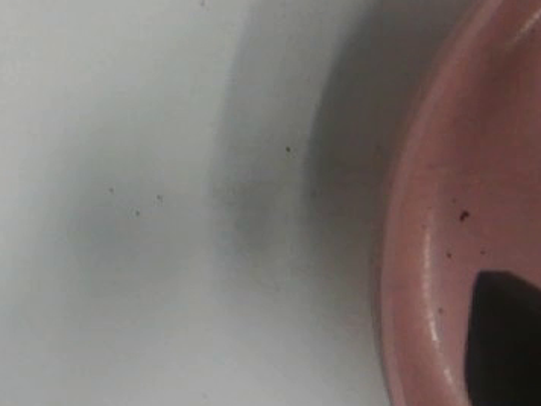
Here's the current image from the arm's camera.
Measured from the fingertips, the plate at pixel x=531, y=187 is 4.5in away.
